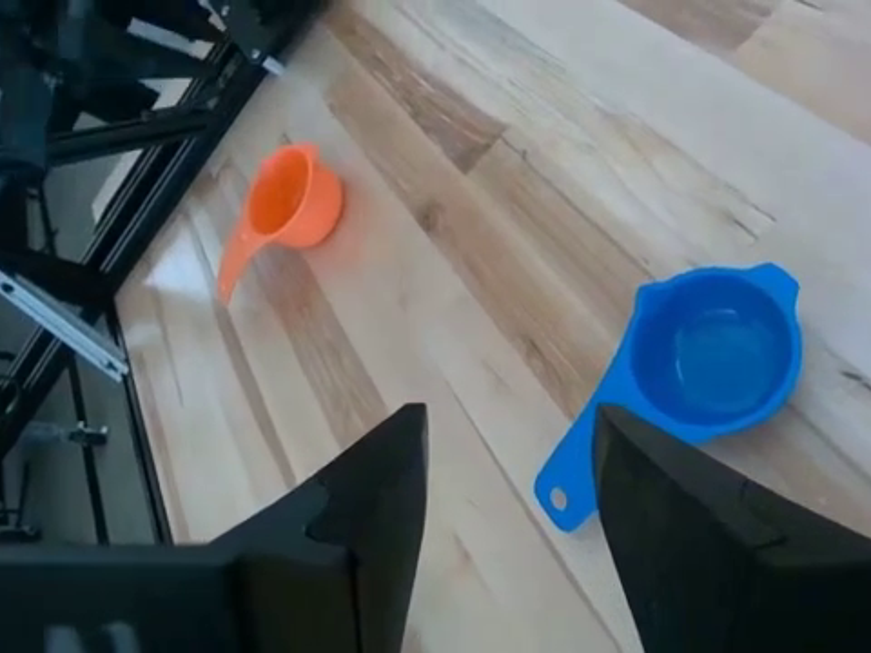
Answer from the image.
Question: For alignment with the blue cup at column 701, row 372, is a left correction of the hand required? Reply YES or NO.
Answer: NO

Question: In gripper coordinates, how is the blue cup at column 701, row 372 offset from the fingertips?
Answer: right 3.8 inches / down 2.0 inches / forward 5.5 inches

